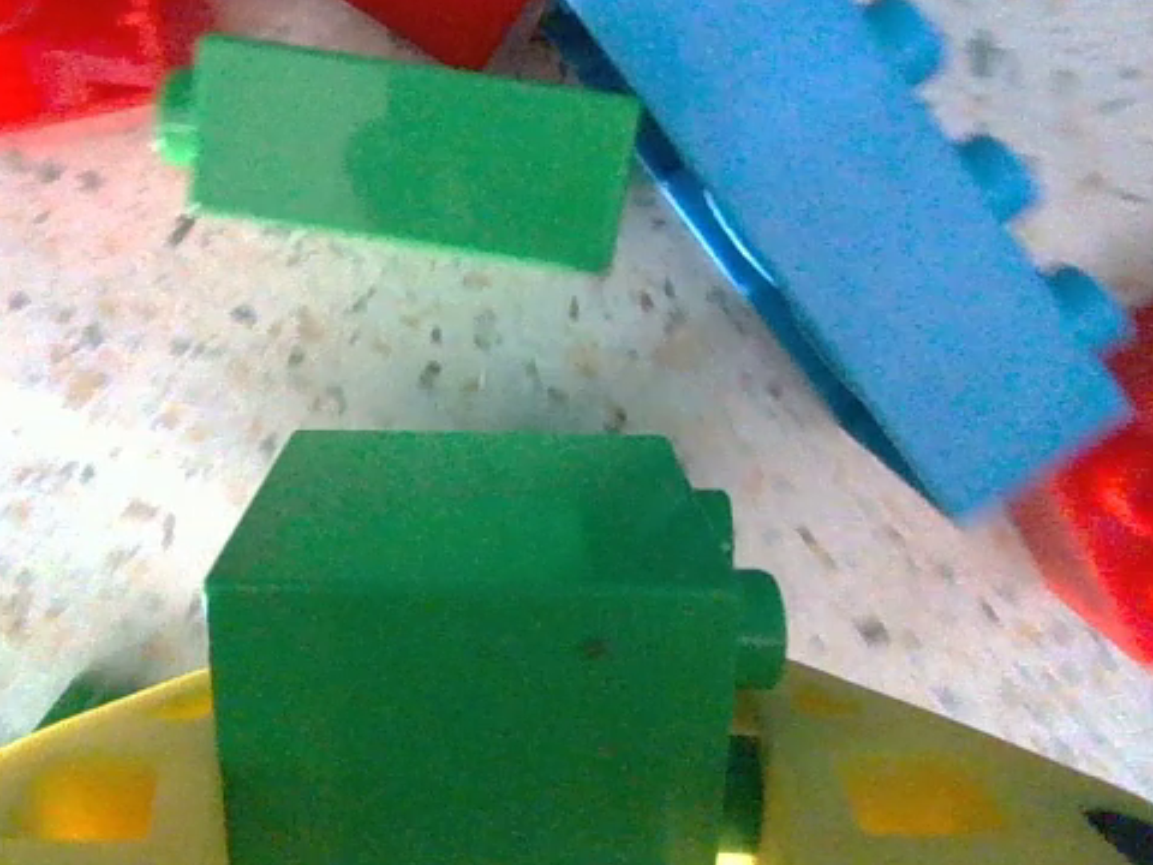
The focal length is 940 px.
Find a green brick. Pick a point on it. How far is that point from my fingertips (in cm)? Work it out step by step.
Where the fingertips would meet: at (500, 712), depth ~ 9.3 cm
Green brick: at (486, 640), depth ~ 6.8 cm
Forward = object depth - fingertip depth = 6.8 - 9.3 = -2.5 cm
Right of the fingertips ~ -0.1 cm
Down from the fingertips ~ -1.4 cm
Total distance = sqrt(forward**2 + right**2 + down**2) = sqrt((-2.5)**2 + (-0.1)**2 + (-1.4)**2) = 2.9 cm
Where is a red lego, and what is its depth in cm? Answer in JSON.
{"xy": [1137, 532], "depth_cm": 10.1}
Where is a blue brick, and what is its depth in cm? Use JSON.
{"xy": [796, 147], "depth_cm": 8.1}
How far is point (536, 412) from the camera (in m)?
0.119
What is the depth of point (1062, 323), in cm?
8.4
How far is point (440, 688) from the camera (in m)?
0.069
